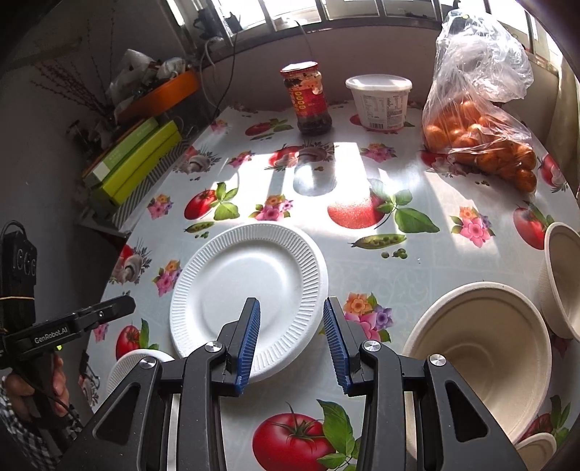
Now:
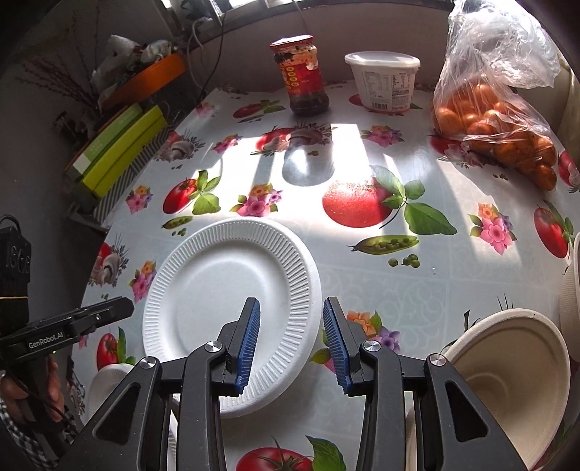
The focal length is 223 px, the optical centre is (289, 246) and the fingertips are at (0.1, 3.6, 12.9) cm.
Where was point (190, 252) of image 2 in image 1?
[215, 251]
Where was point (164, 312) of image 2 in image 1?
[190, 302]
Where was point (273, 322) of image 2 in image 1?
[288, 304]
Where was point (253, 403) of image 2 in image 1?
[267, 370]
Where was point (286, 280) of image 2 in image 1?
[299, 270]
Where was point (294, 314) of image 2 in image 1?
[305, 297]
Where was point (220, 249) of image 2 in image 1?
[242, 247]
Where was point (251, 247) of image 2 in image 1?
[269, 246]
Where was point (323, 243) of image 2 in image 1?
[328, 241]
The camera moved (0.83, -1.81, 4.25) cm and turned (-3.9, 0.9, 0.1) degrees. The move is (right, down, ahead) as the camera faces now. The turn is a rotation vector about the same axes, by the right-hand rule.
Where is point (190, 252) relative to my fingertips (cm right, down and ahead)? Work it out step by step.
Same point in image 1: (215, 251)
Lens distortion: too large to triangulate
Depth ~ 21.3 cm
Right of the camera ~ -10.1 cm
Down from the camera ~ 0.7 cm
Offset = (right, down, depth) - fingertips = (-10.1, 0.7, 21.3) - (0.1, 3.6, 12.9) = (-10.2, -2.9, 8.4) cm
Between the fingers? no
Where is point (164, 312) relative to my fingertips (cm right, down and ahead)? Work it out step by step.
Same point in image 1: (190, 302)
Lens distortion: too large to triangulate
Depth ~ 18.7 cm
Right of the camera ~ -12.3 cm
Down from the camera ~ 6.5 cm
Offset = (right, down, depth) - fingertips = (-12.3, 6.5, 18.7) - (0.1, 3.6, 12.9) = (-12.4, 2.9, 5.8) cm
Between the fingers? no
